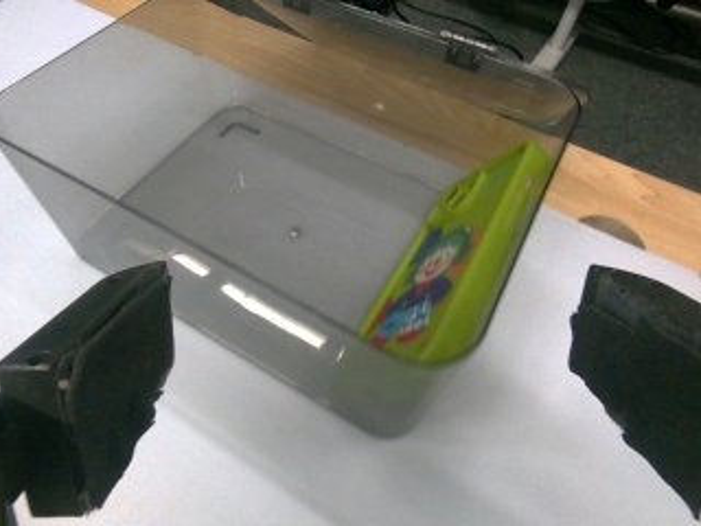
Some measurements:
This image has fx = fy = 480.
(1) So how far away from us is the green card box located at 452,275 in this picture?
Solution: Estimated at 8.3 in.
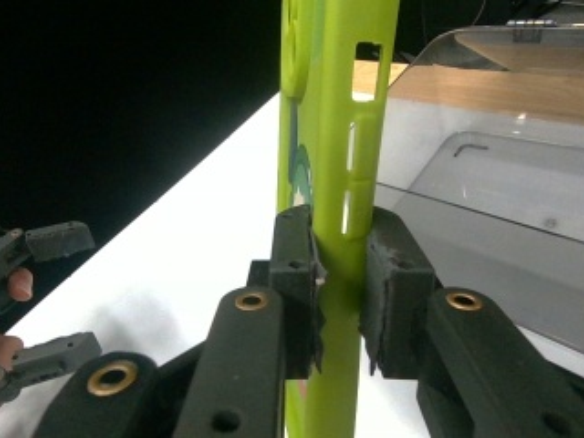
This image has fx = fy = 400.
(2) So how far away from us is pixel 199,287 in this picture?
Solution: Estimated at 14.3 in.
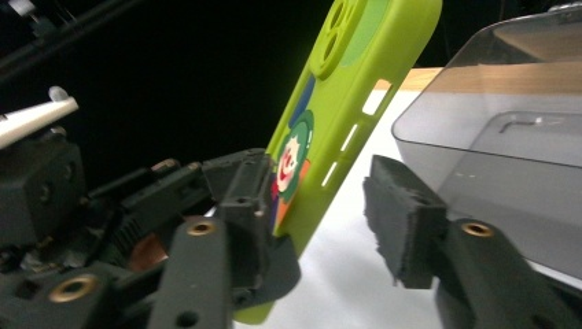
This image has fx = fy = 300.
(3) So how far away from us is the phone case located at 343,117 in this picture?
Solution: Estimated at 4.4 in.
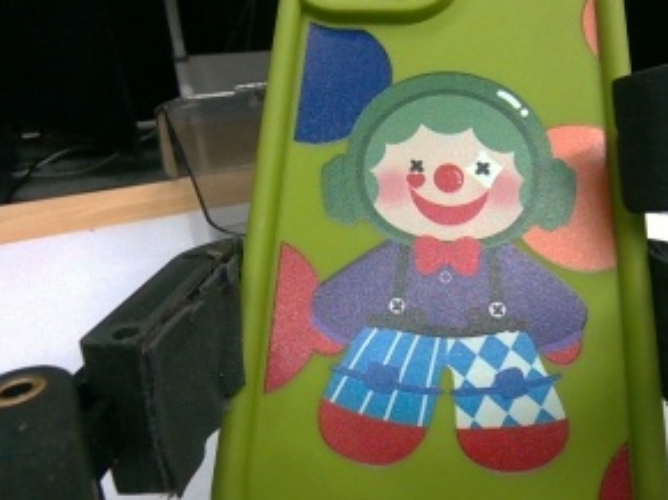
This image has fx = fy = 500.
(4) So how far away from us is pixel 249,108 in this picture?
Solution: Estimated at 13.5 in.
